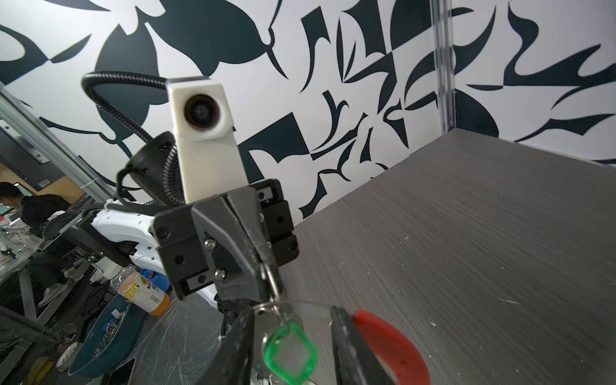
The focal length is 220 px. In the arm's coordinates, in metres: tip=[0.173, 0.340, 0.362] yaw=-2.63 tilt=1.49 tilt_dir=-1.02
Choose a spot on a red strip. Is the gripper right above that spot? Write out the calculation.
Red strip: pixel (390, 346)
Where the gripper would land: below the image
Offset right in the image ≈ 0.034 m
Offset up in the image ≈ -0.002 m
Image right, in the arm's axes = (cos(yaw), sin(yaw)) = (cos(-2.63), sin(-2.63)) = (-0.872, -0.490)
Image up, in the arm's axes = (-sin(yaw), cos(yaw)) = (0.490, -0.872)
Move = offset right × image right + offset up × image up = 0.034 × (-0.872, -0.490) + (-0.002) × (0.490, -0.872) = (-0.031, -0.015) m
Target = tip + move = (0.173, 0.340) + (-0.031, -0.015) = (0.142, 0.325) m
Length of the move = √((-0.031)² + (-0.015)²) = 0.034 m
Lined up (within 0.02 m)? 0.034 ≥ 0.02, so no
